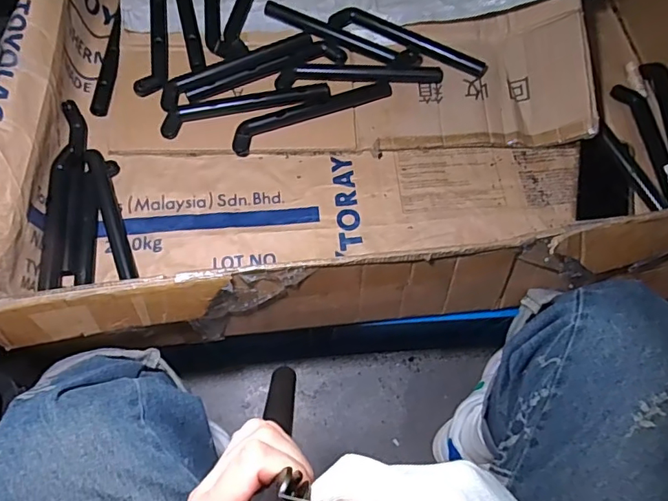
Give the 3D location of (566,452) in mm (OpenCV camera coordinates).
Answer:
(189, 164, 424)

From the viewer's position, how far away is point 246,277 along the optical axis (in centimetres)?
53.4

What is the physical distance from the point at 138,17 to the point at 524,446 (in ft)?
2.487

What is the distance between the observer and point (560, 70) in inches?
28.41

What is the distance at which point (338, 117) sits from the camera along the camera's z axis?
2.436 feet

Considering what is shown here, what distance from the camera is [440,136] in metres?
0.738

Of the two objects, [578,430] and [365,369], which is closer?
[578,430]

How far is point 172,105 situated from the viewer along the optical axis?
0.722m

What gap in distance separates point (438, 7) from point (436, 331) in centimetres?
51.5

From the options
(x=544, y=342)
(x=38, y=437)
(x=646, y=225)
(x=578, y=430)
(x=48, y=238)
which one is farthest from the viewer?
(x=48, y=238)

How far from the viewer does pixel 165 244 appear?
0.673m

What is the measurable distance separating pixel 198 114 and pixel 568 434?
0.592 meters

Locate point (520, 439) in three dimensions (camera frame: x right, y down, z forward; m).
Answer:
(0.169, 0.172, 0.471)

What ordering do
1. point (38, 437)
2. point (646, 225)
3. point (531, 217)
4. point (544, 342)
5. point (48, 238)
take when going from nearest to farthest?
point (38, 437), point (544, 342), point (646, 225), point (48, 238), point (531, 217)

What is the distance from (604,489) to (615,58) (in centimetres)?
68.1

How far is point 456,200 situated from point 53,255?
1.747 ft

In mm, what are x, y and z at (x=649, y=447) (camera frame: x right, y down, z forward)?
(241, 151, 398)

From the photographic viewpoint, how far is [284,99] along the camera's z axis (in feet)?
2.387

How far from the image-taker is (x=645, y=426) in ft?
1.312

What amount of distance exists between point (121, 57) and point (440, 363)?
699 mm

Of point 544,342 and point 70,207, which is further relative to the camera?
point 70,207

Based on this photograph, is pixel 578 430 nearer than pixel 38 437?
No

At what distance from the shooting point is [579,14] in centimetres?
69.8
